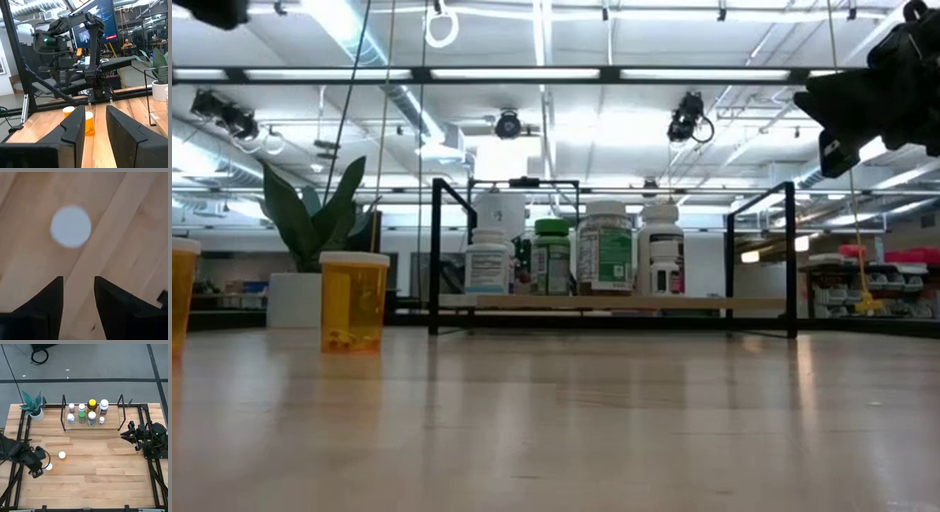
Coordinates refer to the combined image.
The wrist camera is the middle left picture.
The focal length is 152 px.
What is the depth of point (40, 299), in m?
0.069
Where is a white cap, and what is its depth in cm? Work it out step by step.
Location: (71, 226)
Endpoints: (66, 247), (75, 205)
Apparent span = √((75 − 66)² + (247 − 205)²) = 43 px
True span ≈ 4.9 cm
Distance = focal length × true span ÷ apparent span = 152 × 4.9 ÷ 43 = 17.3 cm
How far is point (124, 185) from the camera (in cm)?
24.3
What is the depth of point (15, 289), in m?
0.241
